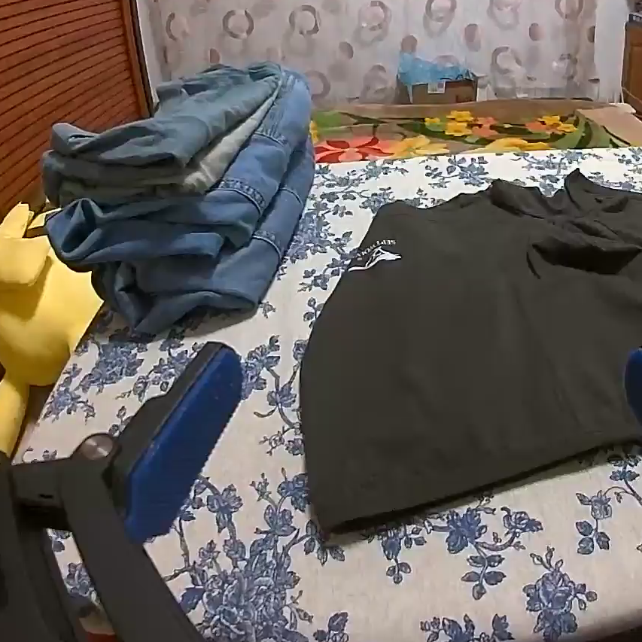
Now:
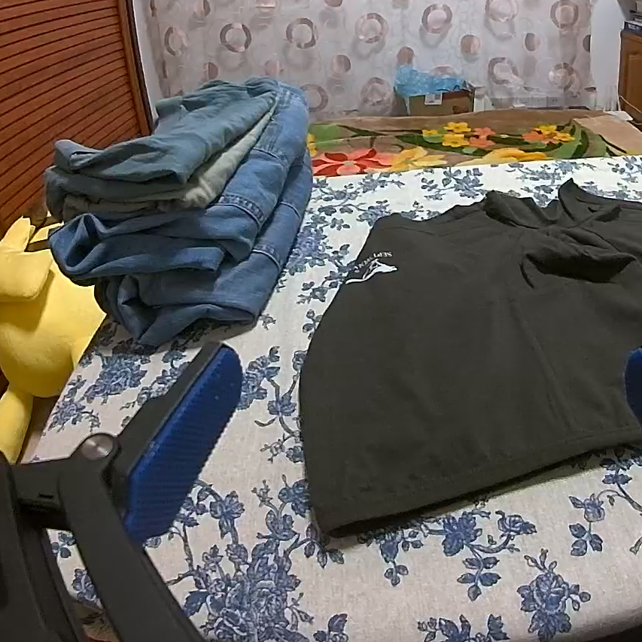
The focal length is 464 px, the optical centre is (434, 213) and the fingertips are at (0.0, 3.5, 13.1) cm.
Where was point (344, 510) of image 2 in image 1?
[345, 506]
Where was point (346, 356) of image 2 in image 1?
[348, 346]
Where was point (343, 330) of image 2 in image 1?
[345, 320]
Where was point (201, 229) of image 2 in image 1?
[200, 214]
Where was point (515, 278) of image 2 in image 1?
[521, 268]
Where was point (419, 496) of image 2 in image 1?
[423, 492]
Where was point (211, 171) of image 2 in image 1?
[212, 156]
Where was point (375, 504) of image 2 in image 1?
[378, 500]
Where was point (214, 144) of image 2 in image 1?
[215, 128]
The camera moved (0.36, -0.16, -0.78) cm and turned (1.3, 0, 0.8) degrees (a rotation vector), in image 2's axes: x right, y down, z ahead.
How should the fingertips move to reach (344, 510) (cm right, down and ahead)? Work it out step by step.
In image 1: (345, 506)
Lens distortion: too large to triangulate
Estimated depth: about 18.3 cm
Right of the camera: about -4.3 cm
Down from the camera: about 14.0 cm
Offset = (right, down, depth) - fingertips = (-4.3, 14.0, 18.3) - (0.0, 3.5, 13.1) = (-4.3, 10.5, 5.2) cm
If I closed now, would that point be between the fingertips? no
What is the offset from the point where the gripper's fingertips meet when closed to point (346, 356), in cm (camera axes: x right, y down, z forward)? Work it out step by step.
In image 1: (348, 346)
Lens distortion: small
With the camera's turn undone = (348, 346) rotated by (-1.3, 0, -0.8) degrees = (349, 359)
Shift in x = 349 - 346 = 3 px, too small to triangulate
Estimated depth: about 28.0 cm
Right of the camera: about -5.6 cm
Down from the camera: about 9.1 cm
Offset = (right, down, depth) - fingertips = (-5.6, 9.1, 28.0) - (0.0, 3.5, 13.1) = (-5.6, 5.6, 14.9) cm
If I closed now, would that point be between the fingertips? no
